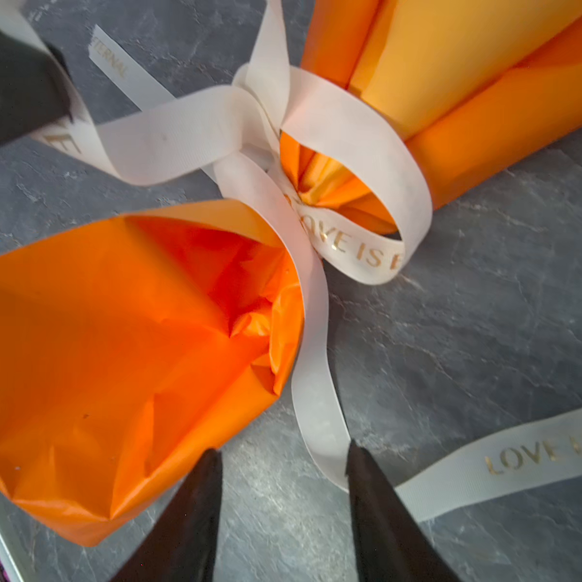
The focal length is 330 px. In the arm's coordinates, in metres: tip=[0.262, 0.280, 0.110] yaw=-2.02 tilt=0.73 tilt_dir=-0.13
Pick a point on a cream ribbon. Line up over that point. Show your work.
Cream ribbon: at (212, 130)
Where the gripper would land: (327, 412)
Offset right in the image ≈ -0.033 m
Offset up in the image ≈ 0.117 m
Image right, in the arm's axes = (cos(yaw), sin(yaw)) = (cos(-2.02), sin(-2.02)) = (-0.434, -0.901)
Image up, in the arm's axes = (-sin(yaw), cos(yaw)) = (0.901, -0.434)
Move = offset right × image right + offset up × image up = -0.033 × (-0.434, -0.901) + 0.117 × (0.901, -0.434) = (0.120, -0.021) m
Target = tip + move = (0.262, 0.280) + (0.120, -0.021) = (0.382, 0.259) m
Length of the move = √(0.120² + (-0.021)²) = 0.122 m
Lined up before moving (within 0.02 m)? 0.122 ≥ 0.02, so no
